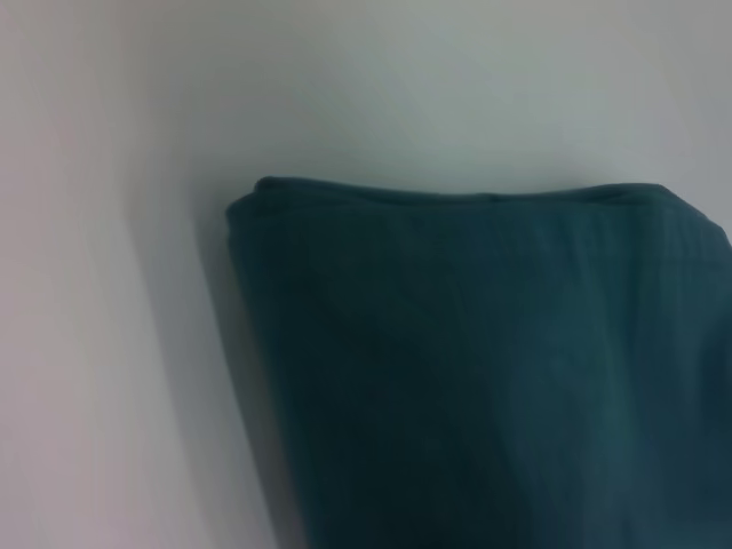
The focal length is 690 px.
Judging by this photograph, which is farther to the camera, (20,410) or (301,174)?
(301,174)

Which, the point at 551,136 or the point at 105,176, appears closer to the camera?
the point at 105,176

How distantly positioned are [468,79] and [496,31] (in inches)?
1.59

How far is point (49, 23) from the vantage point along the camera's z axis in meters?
0.203

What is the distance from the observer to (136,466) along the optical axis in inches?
7.20

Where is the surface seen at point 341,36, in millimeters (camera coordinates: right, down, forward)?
(-7, -95, 274)

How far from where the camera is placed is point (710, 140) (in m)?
0.433

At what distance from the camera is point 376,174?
262mm

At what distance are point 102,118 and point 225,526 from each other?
121 mm

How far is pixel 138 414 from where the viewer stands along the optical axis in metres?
0.187

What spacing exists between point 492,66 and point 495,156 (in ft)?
0.158

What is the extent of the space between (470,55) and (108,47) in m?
0.168

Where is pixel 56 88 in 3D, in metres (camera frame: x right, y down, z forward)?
(-0.085, -0.054, 0.199)

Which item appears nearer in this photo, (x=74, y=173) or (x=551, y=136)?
(x=74, y=173)

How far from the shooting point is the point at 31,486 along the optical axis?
0.549 feet

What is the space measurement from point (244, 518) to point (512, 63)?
24.5 cm

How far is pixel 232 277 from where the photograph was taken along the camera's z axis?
0.214m

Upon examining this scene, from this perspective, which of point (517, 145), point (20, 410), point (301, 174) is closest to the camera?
point (20, 410)

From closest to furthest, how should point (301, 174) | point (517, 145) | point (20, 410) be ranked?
point (20, 410)
point (301, 174)
point (517, 145)

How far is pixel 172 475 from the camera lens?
18.7 centimetres

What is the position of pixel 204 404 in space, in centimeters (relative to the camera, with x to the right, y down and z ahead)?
(-4.4, 3.6, 19.8)

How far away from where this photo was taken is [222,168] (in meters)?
0.223

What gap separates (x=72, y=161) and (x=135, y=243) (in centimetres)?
2.8
